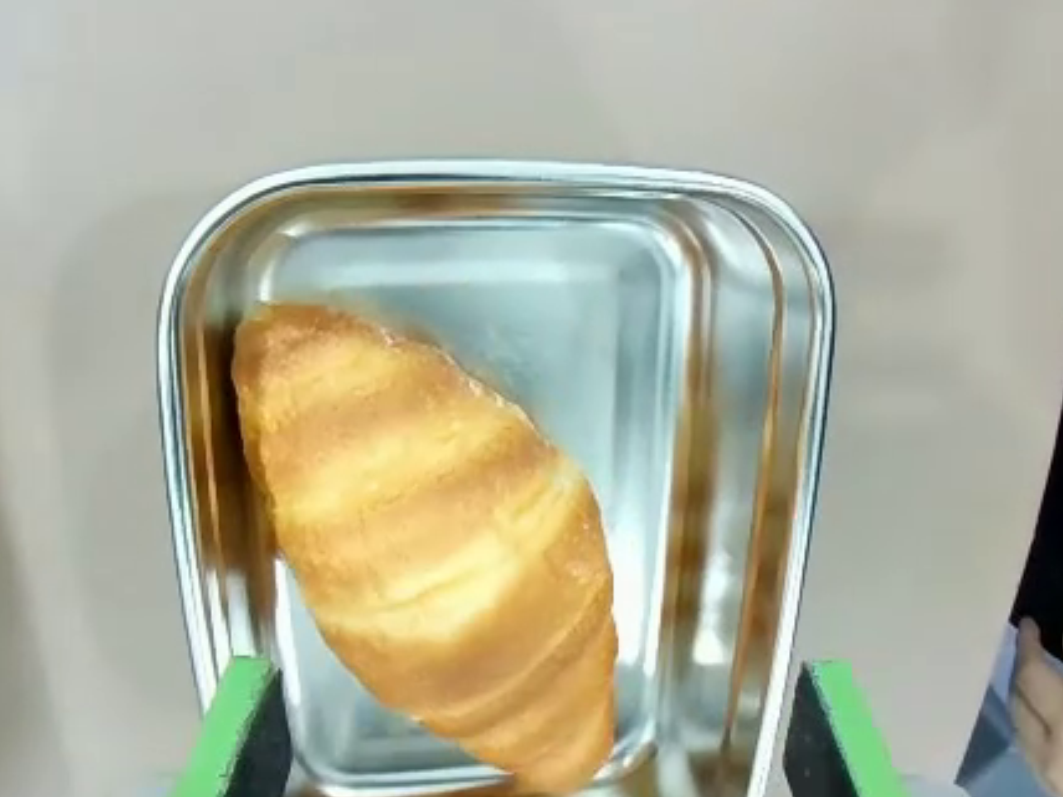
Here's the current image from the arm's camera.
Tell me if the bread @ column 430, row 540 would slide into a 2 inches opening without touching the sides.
no
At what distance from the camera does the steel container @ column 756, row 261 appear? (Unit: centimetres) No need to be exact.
18 centimetres, roughly.
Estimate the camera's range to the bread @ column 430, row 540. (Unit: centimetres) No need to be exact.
It's roughly 18 centimetres from the lens.
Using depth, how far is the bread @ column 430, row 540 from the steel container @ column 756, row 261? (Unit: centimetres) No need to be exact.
That's roughly 9 centimetres.
